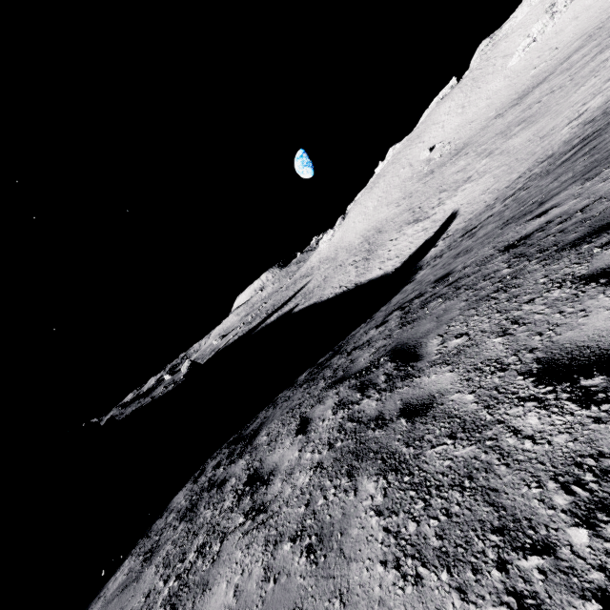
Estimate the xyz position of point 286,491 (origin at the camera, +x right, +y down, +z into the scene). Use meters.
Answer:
(-0.20, 2.05, 3.36)

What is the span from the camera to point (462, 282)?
18.4 ft

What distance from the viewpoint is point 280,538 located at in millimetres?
2691

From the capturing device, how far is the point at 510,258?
473 cm

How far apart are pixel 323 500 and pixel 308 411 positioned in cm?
258

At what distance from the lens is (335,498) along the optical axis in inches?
103

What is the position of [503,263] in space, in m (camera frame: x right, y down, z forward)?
(3.10, -0.65, 4.76)

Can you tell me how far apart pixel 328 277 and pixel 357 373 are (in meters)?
54.3

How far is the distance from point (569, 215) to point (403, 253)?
31518 millimetres

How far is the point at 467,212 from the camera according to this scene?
26438 mm

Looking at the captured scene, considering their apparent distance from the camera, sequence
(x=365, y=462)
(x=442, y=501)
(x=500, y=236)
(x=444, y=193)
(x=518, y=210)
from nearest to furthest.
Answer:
(x=442, y=501), (x=365, y=462), (x=500, y=236), (x=518, y=210), (x=444, y=193)

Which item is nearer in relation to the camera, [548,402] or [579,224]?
[548,402]

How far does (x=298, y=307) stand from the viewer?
5700cm

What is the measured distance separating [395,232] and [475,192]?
15.2m

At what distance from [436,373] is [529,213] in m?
5.70

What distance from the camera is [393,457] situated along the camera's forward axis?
2.57 m

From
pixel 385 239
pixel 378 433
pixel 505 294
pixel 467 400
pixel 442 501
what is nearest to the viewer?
pixel 442 501

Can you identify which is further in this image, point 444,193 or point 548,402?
point 444,193

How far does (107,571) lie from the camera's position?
579cm

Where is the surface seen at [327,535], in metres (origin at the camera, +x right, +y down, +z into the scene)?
(0.17, 1.75, 2.32)

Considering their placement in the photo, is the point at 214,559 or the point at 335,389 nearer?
the point at 214,559

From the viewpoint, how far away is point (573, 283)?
2.73 m

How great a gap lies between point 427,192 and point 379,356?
47618 millimetres
